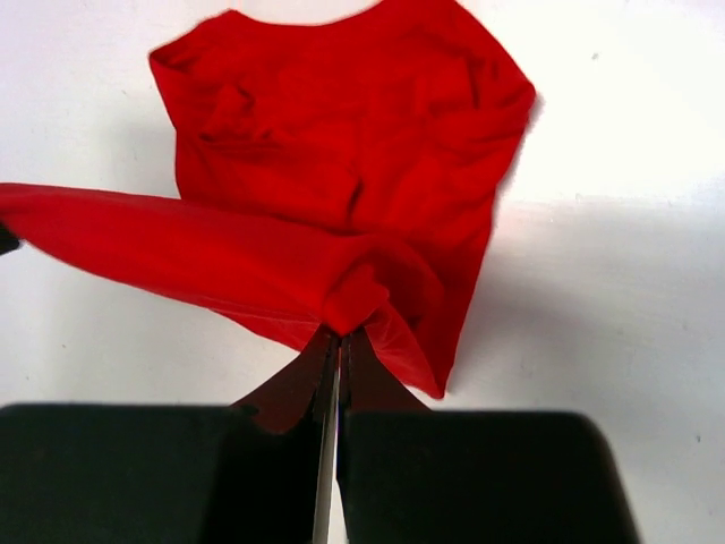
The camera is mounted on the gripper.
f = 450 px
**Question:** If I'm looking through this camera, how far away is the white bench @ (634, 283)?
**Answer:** 241 mm

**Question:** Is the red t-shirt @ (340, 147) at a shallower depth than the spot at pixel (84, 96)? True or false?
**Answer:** true

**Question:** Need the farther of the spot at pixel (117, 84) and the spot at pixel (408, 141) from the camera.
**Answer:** the spot at pixel (117, 84)

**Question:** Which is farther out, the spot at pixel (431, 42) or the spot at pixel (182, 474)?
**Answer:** the spot at pixel (431, 42)

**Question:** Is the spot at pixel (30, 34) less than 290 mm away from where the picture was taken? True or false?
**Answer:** false

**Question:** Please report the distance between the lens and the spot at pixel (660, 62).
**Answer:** 218 mm

